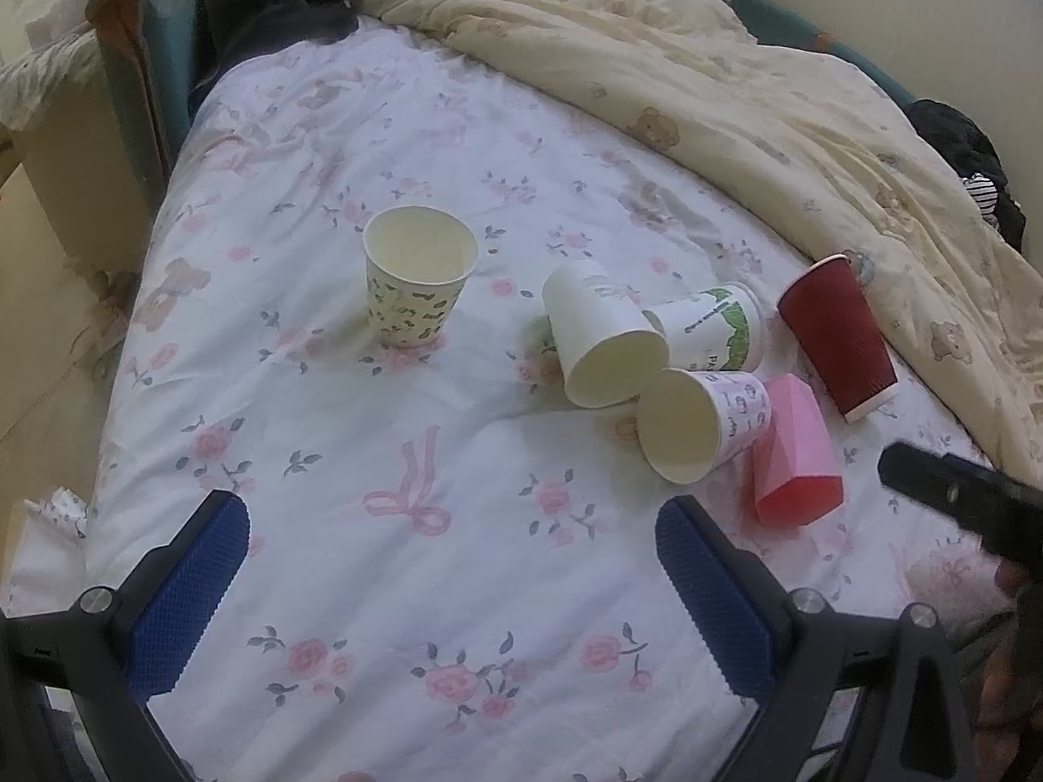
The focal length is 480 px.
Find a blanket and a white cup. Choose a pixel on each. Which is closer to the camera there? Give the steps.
Blanket: at (794, 133), depth ≈ 51.0 cm
White cup: at (606, 342), depth ≈ 26.0 cm
Depths: 26.0 < 51.0
Closer: white cup
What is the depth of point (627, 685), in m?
0.196
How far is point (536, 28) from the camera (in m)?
0.561
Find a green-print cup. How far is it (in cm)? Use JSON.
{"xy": [711, 332], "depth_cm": 28.3}
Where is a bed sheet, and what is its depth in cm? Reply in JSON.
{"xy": [454, 622], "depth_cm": 21.3}
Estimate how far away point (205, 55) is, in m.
0.443
